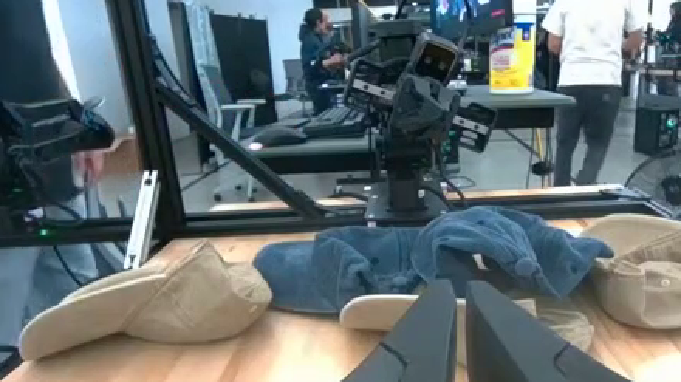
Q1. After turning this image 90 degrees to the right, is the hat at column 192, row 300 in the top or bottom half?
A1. top

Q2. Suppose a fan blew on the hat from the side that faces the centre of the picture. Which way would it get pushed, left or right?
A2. left

